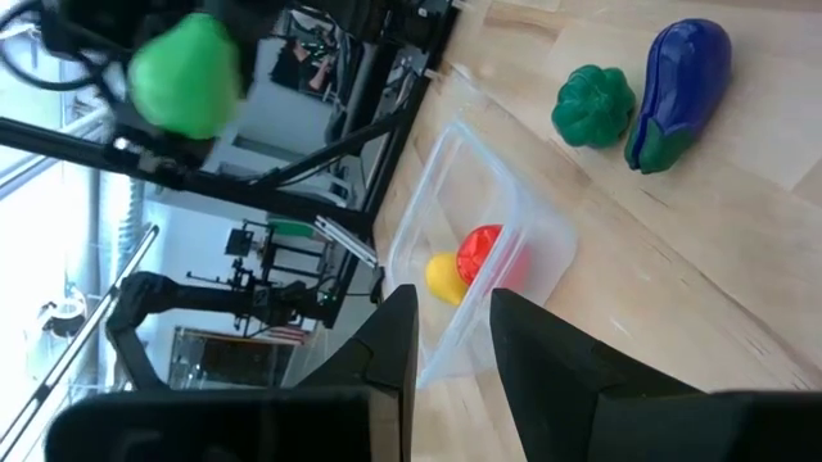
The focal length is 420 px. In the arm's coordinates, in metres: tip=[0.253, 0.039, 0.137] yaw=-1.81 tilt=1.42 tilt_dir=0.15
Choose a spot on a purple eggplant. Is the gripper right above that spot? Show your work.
Purple eggplant: pixel (680, 84)
Where the gripper would land: right of the picture
Gap right in the picture ~ 0.048 m (as if seen from straight overhead; perspective puts the point's pixel left of the landing spot)
Gap up in the picture ~ 0.126 m
Picture right, in the arm's axes = (cos(yaw), sin(yaw)) = (cos(-1.81), sin(-1.81)) = (-0.237, -0.972)
Picture up, in the arm's axes = (-sin(yaw), cos(yaw)) = (0.972, -0.237)
Move = gap right * picture right + gap up * picture up = 0.048 * (-0.237, -0.972) + 0.126 * (0.972, -0.237) = (0.111, -0.077) m
New position = tip + move = (0.253, 0.039) + (0.111, -0.077) = (0.364, -0.038) m
Distance to move = sqrt(0.111**2 + (-0.077)**2) = 0.135 m
Lined up (within 0.02 m)? 0.135 >= 0.02, so no
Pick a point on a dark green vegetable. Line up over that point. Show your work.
Dark green vegetable: pixel (594, 105)
Where the gripper would land: right of the picture
Gap right in the picture ~ 0.012 m (as if seen from straight overhead; perspective puts the point's pixel left of the landing spot)
Gap up in the picture ~ 0.160 m
Picture right, in the arm's axes = (cos(yaw), sin(yaw)) = (cos(-1.81), sin(-1.81)) = (-0.237, -0.972)
Picture up, in the arm's axes = (-sin(yaw), cos(yaw)) = (0.972, -0.237)
Move = gap right * picture right + gap up * picture up = 0.012 * (-0.237, -0.972) + 0.160 * (0.972, -0.237) = (0.153, -0.050) m
New position = tip + move = (0.253, 0.039) + (0.153, -0.050) = (0.406, -0.011) m
Distance to move = sqrt(0.153**2 + (-0.050)**2) = 0.161 m
Lined up before moving (within 0.02 m)? 0.161 >= 0.02, so no
